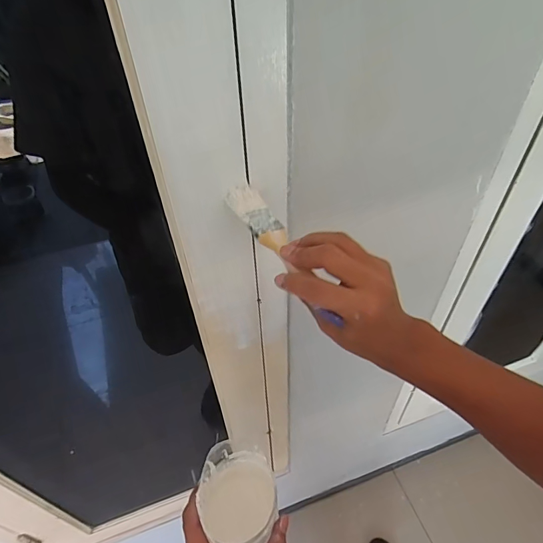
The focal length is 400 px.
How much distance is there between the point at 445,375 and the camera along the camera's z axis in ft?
1.27

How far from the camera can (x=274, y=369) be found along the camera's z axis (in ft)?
2.30

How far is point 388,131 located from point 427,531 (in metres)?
1.44

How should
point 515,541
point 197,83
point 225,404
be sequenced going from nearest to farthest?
point 197,83 < point 225,404 < point 515,541

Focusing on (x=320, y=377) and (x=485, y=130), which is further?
(x=320, y=377)

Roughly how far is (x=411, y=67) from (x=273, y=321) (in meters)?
0.38

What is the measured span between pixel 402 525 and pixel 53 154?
5.146ft

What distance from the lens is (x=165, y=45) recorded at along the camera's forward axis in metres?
0.30

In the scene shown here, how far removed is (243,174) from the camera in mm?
402

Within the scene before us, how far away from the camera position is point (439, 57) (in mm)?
484

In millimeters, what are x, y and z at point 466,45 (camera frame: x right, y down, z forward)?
(226, -262, 465)

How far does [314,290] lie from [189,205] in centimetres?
16.1

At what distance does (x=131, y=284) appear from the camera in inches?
43.63

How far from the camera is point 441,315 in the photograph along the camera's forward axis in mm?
776

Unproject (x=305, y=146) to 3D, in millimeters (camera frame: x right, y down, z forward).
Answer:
(46, -171, 549)

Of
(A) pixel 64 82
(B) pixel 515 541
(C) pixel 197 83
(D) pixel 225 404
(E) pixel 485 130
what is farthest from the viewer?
(B) pixel 515 541

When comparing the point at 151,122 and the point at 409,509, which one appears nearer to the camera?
the point at 151,122

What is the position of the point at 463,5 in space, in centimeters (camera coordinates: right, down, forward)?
(21.7, -30.2, 45.5)

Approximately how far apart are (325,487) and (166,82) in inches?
54.85

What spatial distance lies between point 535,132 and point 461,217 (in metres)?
0.14

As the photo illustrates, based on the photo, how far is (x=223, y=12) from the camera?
29.6 cm

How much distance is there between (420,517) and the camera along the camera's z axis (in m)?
1.43

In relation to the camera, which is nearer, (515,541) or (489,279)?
(489,279)
